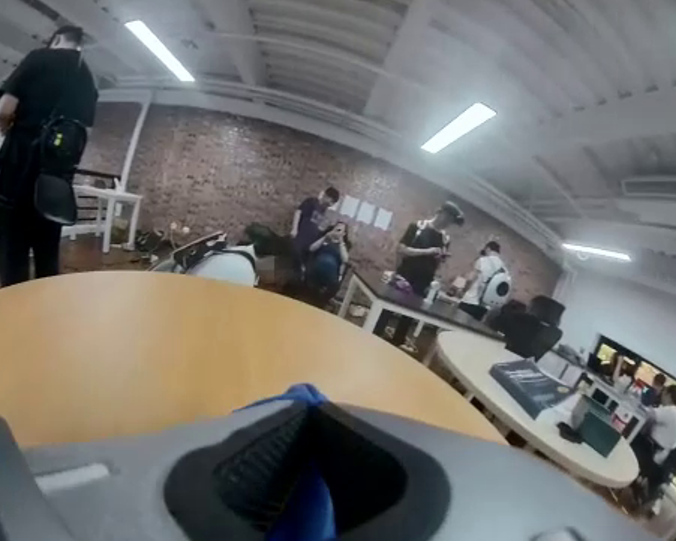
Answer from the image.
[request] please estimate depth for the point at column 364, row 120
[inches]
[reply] 105.3 inches, roughly.
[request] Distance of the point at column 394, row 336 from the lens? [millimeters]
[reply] Somewhere near 2198 millimeters.
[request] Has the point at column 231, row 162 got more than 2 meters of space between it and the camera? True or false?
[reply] true
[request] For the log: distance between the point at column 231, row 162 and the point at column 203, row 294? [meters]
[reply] It comes to 3.264 meters.
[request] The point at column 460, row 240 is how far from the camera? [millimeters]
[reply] Looks like 3577 millimeters.
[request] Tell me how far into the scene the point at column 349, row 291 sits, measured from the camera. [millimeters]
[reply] Somewhere near 2010 millimeters.
